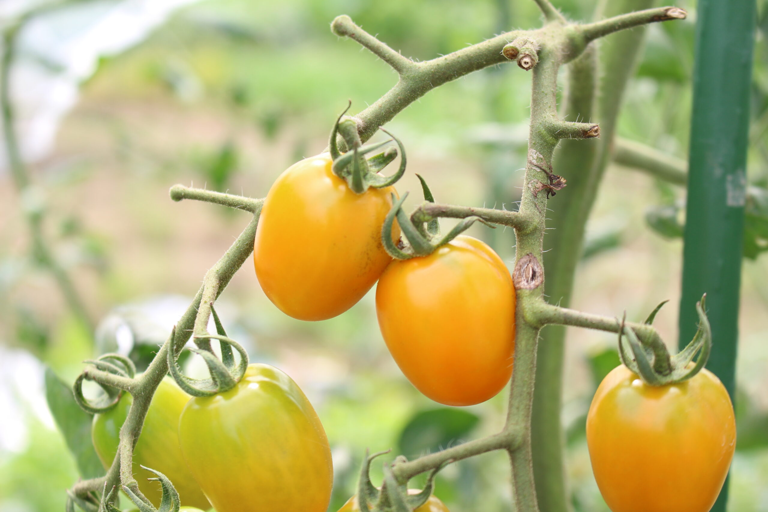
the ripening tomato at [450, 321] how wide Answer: Close to 1.5in.
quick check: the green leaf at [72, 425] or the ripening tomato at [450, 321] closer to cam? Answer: Going with the ripening tomato.
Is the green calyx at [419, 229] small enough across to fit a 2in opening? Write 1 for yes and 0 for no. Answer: 1
